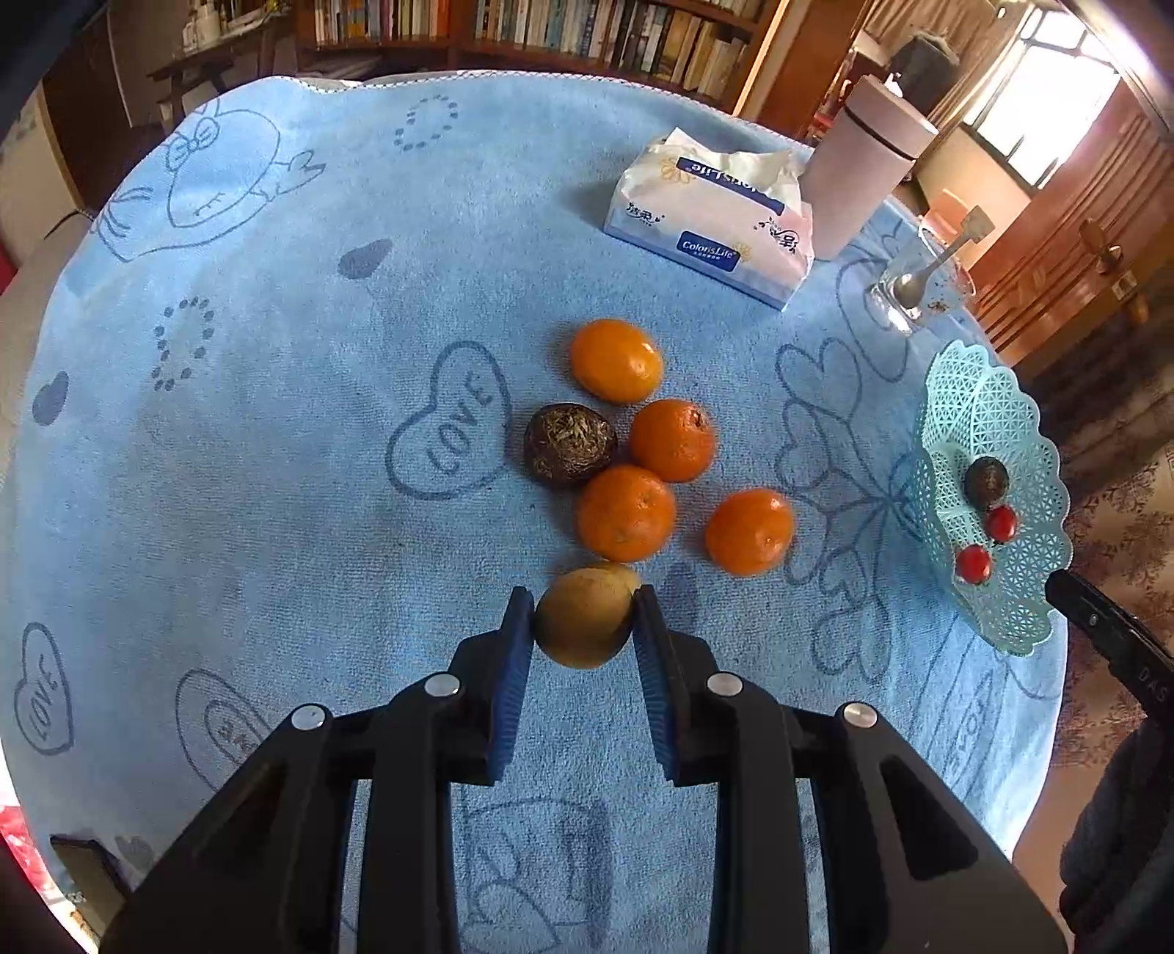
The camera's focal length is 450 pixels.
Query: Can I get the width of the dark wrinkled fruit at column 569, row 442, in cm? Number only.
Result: 4.0
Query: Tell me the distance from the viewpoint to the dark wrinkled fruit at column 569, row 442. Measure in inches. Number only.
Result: 7.3
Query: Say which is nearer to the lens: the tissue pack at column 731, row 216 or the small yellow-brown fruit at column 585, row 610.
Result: small yellow-brown fruit
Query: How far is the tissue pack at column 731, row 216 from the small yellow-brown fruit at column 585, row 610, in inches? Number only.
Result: 9.2
